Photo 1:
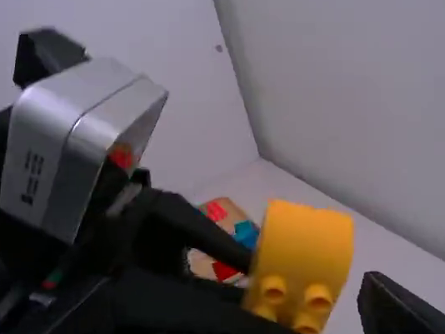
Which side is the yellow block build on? Right.
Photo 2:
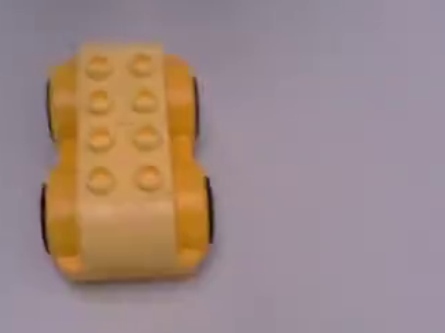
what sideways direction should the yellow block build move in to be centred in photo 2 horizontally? Right.
